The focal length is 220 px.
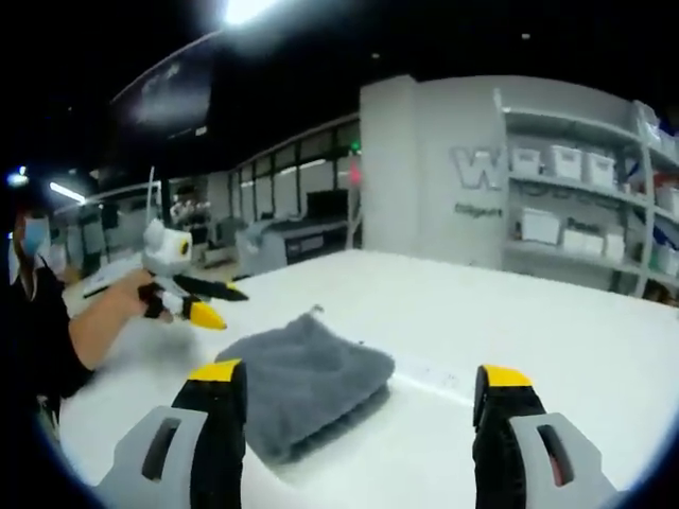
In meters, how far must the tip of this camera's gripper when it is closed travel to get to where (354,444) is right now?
0.139

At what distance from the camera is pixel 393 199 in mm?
2631

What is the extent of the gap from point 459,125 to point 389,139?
0.868 meters

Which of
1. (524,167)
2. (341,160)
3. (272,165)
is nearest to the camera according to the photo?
(524,167)

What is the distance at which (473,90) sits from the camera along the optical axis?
68.10 inches

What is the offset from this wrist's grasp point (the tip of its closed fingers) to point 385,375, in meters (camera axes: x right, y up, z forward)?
(0.026, -0.071, 0.105)

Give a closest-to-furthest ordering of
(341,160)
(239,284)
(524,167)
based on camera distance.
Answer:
(239,284)
(524,167)
(341,160)

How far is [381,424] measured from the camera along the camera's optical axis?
7.99 inches

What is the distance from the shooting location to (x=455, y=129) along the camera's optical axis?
6.606 ft

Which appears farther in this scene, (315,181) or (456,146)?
(315,181)

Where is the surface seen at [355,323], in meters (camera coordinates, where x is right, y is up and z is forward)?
(0.006, -0.114, 0.424)

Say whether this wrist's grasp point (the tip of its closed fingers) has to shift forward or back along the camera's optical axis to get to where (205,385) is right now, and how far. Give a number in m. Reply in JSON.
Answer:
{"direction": "back", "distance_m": 0.053}

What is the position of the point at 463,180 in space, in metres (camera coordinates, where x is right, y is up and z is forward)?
(1.201, 0.917, 2.139)

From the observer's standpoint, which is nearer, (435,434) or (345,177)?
(435,434)

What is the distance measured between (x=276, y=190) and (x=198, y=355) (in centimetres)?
493.6

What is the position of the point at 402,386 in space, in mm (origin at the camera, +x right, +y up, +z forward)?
(65, -159, 259)

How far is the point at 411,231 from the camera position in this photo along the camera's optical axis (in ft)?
8.576

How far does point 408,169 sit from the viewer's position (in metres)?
2.412

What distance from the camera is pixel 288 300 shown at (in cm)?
53.7

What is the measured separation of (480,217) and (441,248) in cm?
58.2

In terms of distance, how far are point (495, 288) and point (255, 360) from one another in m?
0.607

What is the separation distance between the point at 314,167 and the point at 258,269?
2495mm

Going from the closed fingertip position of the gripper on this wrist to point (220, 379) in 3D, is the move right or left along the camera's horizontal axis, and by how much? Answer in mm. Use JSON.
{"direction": "left", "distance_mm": 73}

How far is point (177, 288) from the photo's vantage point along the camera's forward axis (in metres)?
0.247

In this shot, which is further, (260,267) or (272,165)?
(272,165)

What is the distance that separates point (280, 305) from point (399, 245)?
7.796 feet

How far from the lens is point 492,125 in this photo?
1751mm
